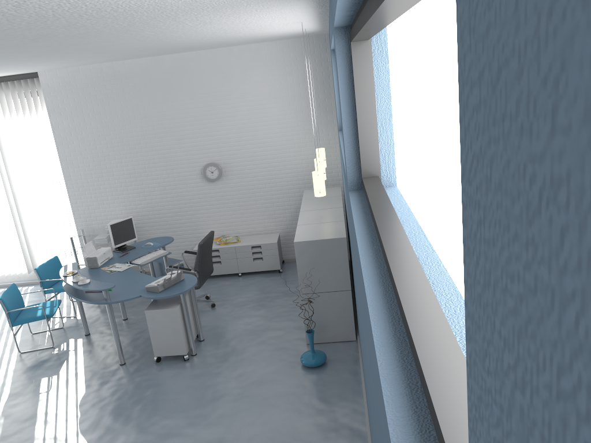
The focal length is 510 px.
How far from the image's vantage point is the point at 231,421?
432 cm

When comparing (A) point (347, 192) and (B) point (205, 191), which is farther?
(B) point (205, 191)

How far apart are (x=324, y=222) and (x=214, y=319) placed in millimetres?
1867

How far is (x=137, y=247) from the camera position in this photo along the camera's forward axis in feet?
22.5

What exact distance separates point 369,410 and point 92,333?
4244 millimetres

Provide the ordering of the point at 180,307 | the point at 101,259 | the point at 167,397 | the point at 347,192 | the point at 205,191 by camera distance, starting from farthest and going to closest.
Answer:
the point at 205,191 → the point at 101,259 → the point at 180,307 → the point at 167,397 → the point at 347,192

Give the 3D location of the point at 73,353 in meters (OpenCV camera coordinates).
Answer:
(-2.52, 1.50, 5.82)

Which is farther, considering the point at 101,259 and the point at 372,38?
the point at 101,259

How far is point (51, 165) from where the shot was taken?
7763 mm

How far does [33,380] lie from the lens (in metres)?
5.35

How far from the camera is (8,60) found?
16.8 ft

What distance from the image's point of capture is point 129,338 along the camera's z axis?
19.7 ft

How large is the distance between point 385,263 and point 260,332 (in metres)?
4.03

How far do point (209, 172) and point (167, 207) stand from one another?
88cm

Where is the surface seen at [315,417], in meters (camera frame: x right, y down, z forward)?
(0.17, 1.62, 4.24)

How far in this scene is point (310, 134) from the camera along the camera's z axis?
288 inches

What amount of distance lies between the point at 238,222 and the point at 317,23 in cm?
341

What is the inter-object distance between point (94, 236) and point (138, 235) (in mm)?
690

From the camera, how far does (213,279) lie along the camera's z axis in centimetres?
751

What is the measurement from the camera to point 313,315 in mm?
5296

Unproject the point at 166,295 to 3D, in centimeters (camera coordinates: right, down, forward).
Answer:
(-130, 75, 515)

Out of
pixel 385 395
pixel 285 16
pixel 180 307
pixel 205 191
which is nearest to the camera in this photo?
pixel 385 395

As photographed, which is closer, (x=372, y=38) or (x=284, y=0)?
(x=372, y=38)
